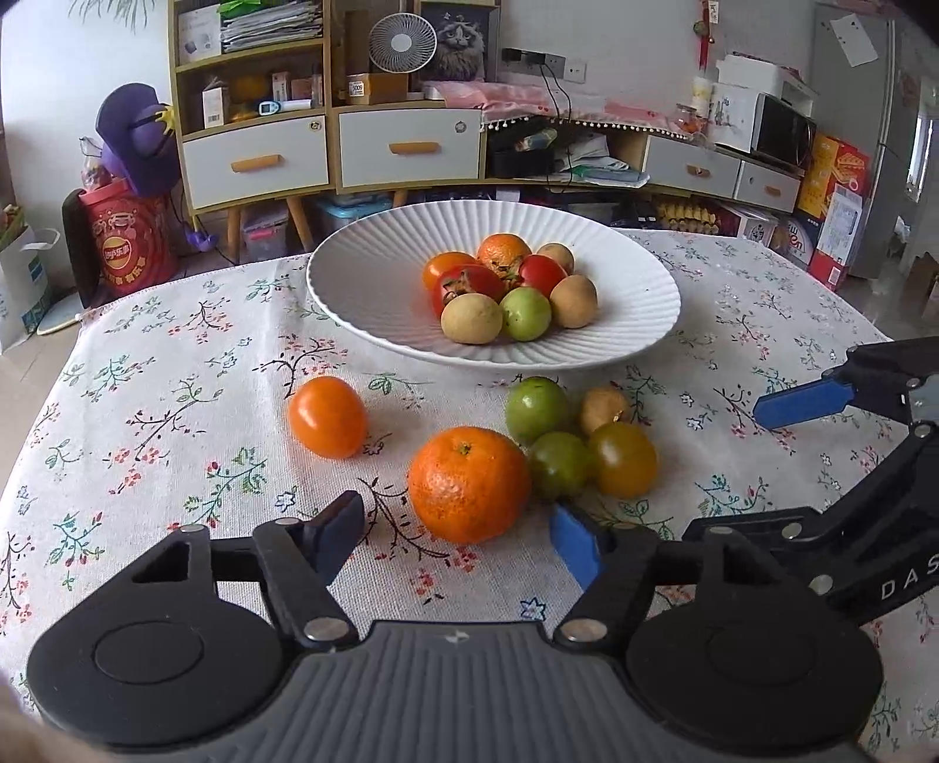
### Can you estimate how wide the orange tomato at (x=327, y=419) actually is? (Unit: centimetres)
3.5 centimetres

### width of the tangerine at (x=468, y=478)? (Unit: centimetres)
3.9 centimetres

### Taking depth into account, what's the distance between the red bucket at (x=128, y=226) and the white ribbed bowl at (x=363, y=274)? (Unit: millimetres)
1070 millimetres

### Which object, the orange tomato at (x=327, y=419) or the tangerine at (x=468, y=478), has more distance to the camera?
The orange tomato

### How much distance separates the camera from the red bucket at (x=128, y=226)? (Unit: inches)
32.8 inches

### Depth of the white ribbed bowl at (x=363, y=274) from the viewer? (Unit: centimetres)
23.8 centimetres

